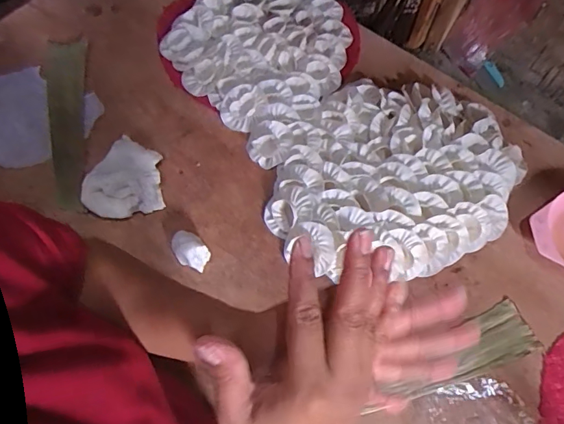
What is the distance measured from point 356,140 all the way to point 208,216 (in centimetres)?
25.2

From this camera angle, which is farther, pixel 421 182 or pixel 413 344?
pixel 421 182

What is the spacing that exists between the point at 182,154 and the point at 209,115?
0.279 feet

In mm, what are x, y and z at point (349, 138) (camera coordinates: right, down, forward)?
(103, -112, 696)

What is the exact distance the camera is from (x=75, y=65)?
73.6 centimetres

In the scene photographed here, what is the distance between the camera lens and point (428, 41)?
0.90 m

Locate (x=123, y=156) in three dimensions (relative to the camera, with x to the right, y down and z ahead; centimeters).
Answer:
(-21.7, -7.6, 62.3)

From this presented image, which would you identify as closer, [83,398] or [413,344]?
[83,398]

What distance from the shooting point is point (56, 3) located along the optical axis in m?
0.80

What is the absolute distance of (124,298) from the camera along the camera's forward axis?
1.222 ft

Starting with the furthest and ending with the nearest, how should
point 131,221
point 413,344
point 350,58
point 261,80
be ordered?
point 350,58, point 261,80, point 131,221, point 413,344

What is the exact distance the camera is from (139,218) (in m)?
0.64

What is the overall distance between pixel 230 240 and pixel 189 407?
0.727ft

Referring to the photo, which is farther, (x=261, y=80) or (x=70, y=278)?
(x=261, y=80)

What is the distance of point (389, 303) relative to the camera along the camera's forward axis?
0.28m

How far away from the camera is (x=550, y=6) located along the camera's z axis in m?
0.79

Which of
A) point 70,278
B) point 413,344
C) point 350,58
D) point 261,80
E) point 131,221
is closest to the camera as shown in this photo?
point 413,344

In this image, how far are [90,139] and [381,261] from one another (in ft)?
1.78

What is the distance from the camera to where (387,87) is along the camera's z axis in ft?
2.46

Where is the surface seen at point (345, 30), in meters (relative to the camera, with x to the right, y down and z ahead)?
(0.114, -0.324, 0.814)

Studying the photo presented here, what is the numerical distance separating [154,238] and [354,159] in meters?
0.31

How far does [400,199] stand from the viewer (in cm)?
64.1

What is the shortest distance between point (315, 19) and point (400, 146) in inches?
11.61
